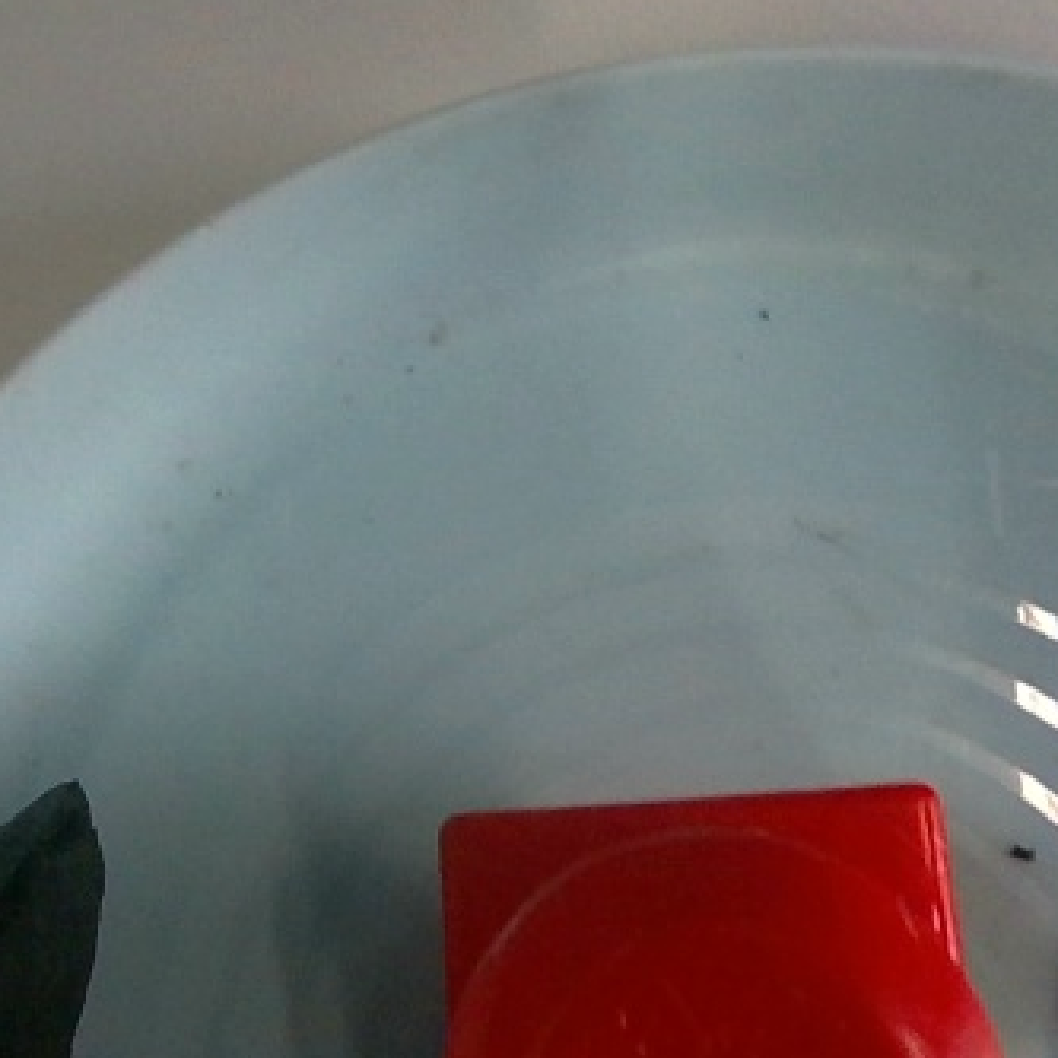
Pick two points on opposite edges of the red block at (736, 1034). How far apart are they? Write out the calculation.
Physical size ~ 3.0 cm
Endpoints: (446, 1034), (992, 1034)
Size in the image = 992 - 446 = 546 px
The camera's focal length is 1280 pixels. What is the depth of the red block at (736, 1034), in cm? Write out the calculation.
Distance = focal length * physical size / size in the image = 1280 * 3.0 / 546 = 7.0 cm
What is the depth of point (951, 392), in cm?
12.0
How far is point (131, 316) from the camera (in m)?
0.122
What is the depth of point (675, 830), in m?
0.077
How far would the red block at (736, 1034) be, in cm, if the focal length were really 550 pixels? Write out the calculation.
Distance = focal length * physical size / size in the image = 550 * 3.0 / 546 = 3.0 cm
